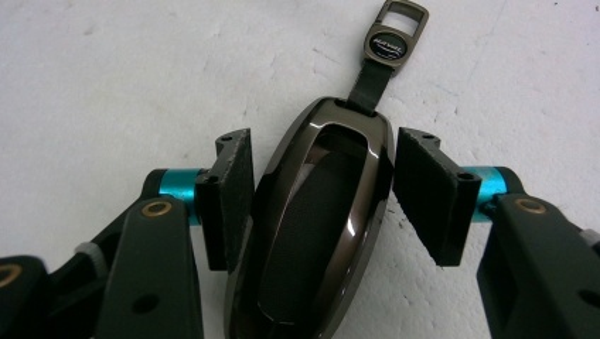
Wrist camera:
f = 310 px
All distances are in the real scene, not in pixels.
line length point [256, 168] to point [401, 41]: 8.2 cm
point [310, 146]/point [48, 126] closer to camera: point [310, 146]
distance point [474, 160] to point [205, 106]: 10.7 cm
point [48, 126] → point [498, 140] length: 17.6 cm
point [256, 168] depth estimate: 11.0 cm
